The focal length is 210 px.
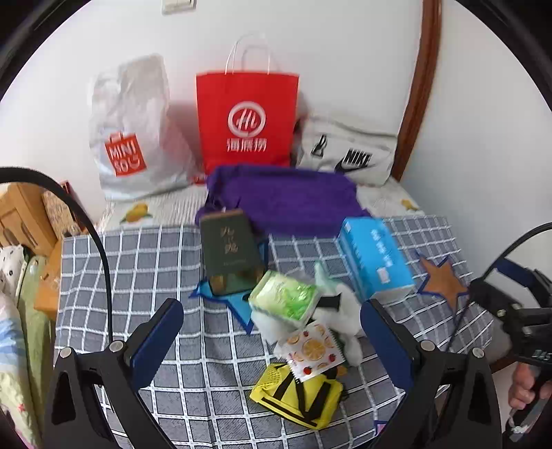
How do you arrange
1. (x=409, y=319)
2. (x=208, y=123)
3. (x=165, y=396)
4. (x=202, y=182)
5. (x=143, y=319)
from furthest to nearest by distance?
1. (x=202, y=182)
2. (x=208, y=123)
3. (x=409, y=319)
4. (x=143, y=319)
5. (x=165, y=396)

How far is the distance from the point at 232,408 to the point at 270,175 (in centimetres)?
49.9

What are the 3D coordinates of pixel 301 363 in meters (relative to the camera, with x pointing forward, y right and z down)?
(0.219, 0.034, 0.146)

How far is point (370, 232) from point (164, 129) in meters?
0.449

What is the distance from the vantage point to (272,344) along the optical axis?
0.263 meters

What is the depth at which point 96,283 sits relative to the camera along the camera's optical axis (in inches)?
11.06

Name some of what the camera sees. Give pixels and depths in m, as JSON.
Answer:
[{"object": "green tissue pack", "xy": [284, 299], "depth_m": 0.239}, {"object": "yellow pouch", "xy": [298, 395], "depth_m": 0.206}, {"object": "fruit-print packet", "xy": [313, 351], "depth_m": 0.224}, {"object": "dark green box", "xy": [229, 250], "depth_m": 0.292}]

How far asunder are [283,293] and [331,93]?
2.003 ft

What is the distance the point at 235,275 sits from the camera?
0.916ft

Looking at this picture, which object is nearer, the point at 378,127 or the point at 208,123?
the point at 208,123

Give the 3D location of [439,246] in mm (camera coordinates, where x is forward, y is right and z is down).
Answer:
(427, 435, 17)

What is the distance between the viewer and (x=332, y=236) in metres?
0.411

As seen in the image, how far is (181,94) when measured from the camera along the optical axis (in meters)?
0.439

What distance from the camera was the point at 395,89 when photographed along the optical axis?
516 millimetres

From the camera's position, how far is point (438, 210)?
595mm

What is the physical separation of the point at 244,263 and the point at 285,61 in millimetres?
547

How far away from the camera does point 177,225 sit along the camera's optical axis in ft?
1.239

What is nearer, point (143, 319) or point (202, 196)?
point (143, 319)
